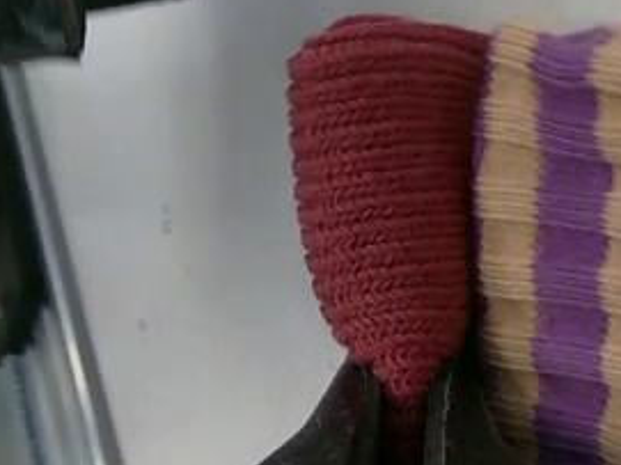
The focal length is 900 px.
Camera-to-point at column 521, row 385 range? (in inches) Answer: Close to 5.0 inches.
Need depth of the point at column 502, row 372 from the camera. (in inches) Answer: It's about 5.1 inches away.
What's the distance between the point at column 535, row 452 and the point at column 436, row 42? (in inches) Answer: ~2.4 inches
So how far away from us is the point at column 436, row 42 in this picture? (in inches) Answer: 5.2 inches, roughly.
